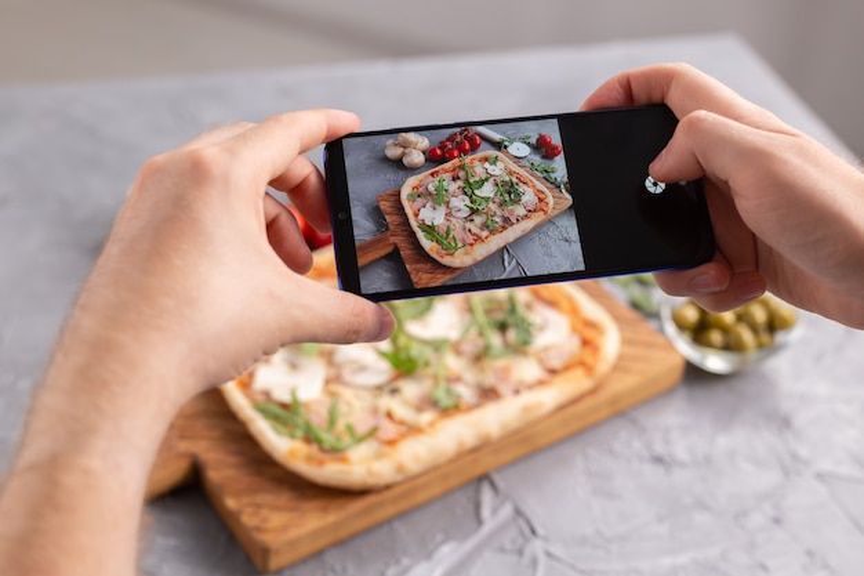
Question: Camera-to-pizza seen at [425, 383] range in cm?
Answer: 91.0cm

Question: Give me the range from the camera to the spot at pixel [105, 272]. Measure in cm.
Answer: 65.5cm

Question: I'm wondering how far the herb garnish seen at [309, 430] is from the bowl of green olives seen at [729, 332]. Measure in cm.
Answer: 26.6cm

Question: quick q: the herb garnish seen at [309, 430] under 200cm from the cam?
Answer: yes

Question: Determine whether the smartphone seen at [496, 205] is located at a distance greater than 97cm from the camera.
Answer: no

